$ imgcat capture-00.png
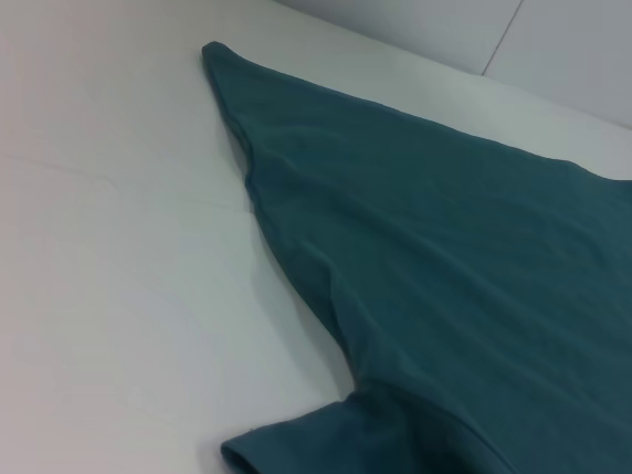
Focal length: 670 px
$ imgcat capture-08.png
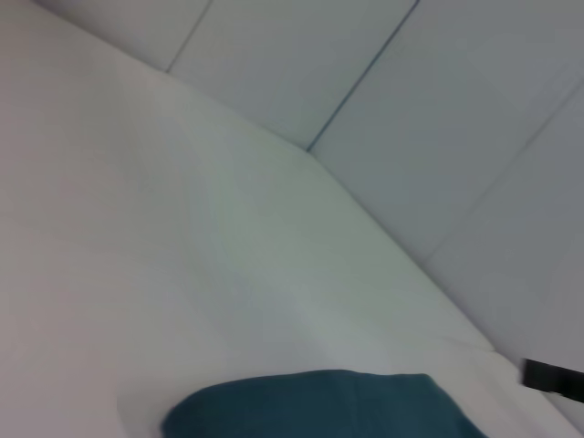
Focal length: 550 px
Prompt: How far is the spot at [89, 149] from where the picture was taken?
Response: 19.7 in

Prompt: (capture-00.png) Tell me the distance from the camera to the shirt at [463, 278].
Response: 16.8 in

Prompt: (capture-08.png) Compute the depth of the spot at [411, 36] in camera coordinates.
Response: 44.7 in

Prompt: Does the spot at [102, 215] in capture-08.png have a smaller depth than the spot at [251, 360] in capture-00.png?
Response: no

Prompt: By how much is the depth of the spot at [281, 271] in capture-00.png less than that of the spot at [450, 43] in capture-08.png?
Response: 28.3 in

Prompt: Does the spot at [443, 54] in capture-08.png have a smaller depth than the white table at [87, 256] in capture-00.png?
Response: no

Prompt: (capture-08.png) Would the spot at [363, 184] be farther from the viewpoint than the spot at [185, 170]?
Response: yes

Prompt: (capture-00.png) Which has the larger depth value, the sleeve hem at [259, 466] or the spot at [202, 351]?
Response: the spot at [202, 351]

